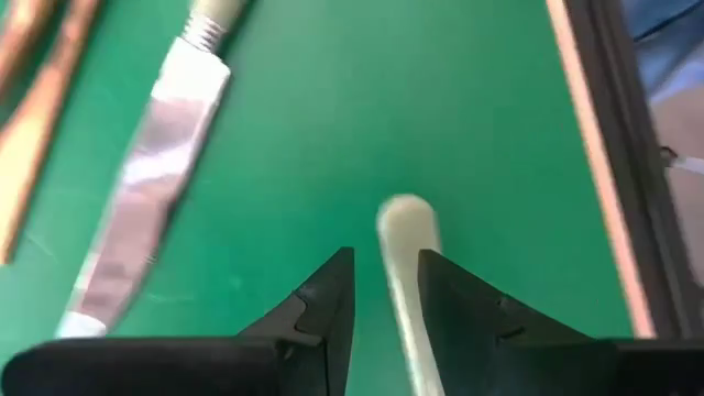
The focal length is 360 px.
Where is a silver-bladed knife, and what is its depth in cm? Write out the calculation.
Position in the image: (143, 198)
Edges: (124, 158), (187, 183)
Apparent span = sqrt((187 - 124)**2 + (183 - 158)**2) = 68 px
True span ~ 2.4 cm
Depth = focal length * true span / apparent span = 360 * 2.4 / 68 = 12.7 cm
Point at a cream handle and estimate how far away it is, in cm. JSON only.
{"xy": [406, 238], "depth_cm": 12.8}
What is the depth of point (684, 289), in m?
0.137
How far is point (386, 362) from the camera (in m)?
0.132
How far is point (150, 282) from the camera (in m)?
0.127
